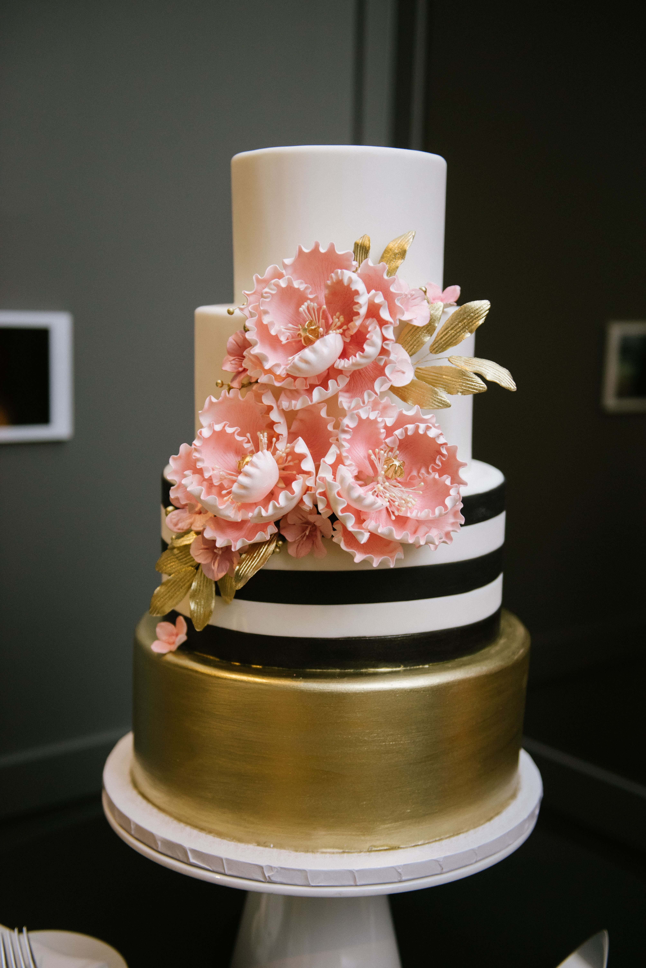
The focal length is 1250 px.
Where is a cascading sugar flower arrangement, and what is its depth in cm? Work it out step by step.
Pixel: (321, 427)
Endpoints: (159, 648), (428, 285)
Size in pixels = √((428 - 159)² + (648 - 285)²) = 452 px
Real size ≈ 33.5 cm
Distance from the camera = focal length · real size / size in pixels = 1250 · 33.5 / 452 = 92.6 cm
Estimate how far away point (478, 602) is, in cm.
102.4
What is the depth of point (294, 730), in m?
0.955
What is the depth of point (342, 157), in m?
0.984
